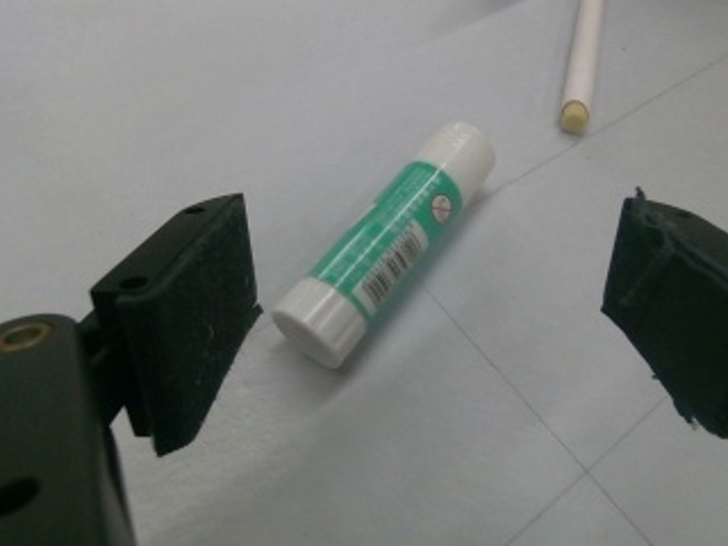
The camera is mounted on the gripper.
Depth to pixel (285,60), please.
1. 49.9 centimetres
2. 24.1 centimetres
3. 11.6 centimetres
2
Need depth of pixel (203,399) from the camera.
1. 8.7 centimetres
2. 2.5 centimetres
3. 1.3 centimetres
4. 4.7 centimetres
1
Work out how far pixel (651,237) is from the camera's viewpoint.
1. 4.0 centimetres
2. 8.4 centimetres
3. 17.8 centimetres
2
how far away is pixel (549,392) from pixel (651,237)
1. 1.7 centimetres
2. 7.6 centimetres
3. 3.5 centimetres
2
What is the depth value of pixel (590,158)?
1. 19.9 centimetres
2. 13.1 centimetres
1
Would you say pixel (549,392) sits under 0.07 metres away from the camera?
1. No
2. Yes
1
